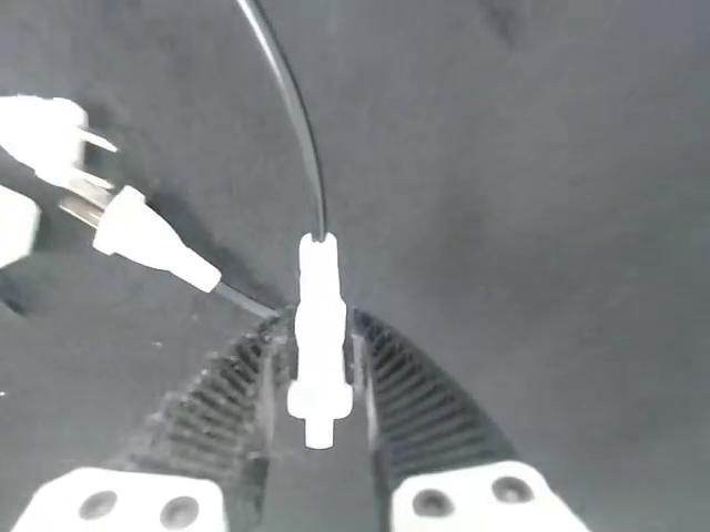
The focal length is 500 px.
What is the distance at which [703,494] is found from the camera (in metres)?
0.247

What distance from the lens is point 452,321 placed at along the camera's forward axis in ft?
0.665

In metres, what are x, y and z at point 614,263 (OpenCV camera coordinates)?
(0.106, 0.002, 0.202)

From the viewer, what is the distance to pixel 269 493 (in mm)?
219

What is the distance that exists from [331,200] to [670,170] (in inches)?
5.08

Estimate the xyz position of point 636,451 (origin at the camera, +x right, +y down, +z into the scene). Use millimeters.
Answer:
(133, 90, 234)

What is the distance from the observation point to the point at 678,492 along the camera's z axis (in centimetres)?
24.5

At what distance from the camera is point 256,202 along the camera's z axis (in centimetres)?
17.9

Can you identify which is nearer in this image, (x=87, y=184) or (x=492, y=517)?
(x=492, y=517)

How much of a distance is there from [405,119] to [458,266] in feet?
0.197

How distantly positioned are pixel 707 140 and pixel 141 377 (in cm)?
23.3

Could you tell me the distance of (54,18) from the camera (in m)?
0.154

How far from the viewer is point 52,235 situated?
17.6 centimetres

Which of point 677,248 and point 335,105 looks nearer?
point 335,105

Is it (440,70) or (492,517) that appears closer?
(492,517)

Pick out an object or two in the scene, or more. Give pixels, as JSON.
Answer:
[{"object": "slim white plug", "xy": [321, 277]}]

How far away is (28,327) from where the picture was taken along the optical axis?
0.185 meters
